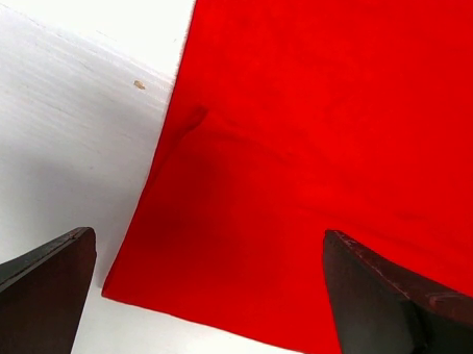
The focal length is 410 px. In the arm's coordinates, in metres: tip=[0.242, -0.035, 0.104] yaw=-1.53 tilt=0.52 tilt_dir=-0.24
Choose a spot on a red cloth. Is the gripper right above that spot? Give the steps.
Red cloth: pixel (369, 89)
Going straight down, the gripper lands at: (187, 160)
Gap right in the image: about 0.104 m
Gap up in the image: about 0.039 m
Image right, in the arm's axes = (cos(yaw), sin(yaw)) = (cos(-1.53), sin(-1.53)) = (0.041, -0.999)
Image up, in the arm's axes = (-sin(yaw), cos(yaw)) = (0.999, 0.041)
Move = gap right * image right + gap up * image up = 0.104 * (0.041, -0.999) + 0.039 * (0.999, 0.041) = (0.043, -0.102) m
Goal = tip + move = (0.242, -0.035) + (0.043, -0.102) = (0.285, -0.137) m
Length of the move = sqrt(0.043^2 + (-0.102)^2) = 0.111 m
Lined up (within 0.02 m)? 0.111 >= 0.02, so no
